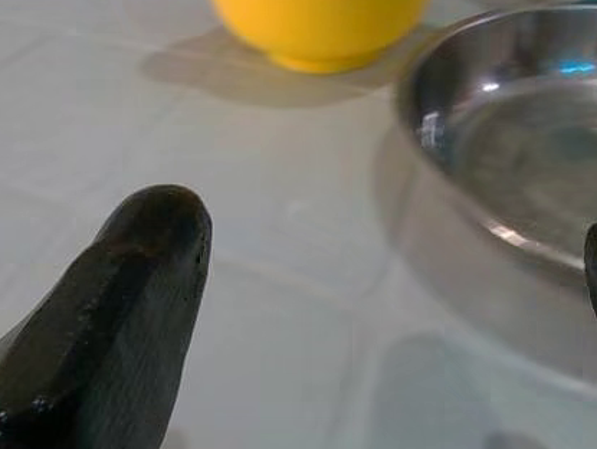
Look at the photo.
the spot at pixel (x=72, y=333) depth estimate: 6.4 cm
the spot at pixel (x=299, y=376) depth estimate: 15.0 cm
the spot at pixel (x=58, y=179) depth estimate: 22.4 cm
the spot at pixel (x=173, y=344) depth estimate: 8.6 cm
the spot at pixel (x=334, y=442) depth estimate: 13.6 cm
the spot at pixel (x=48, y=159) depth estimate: 23.5 cm
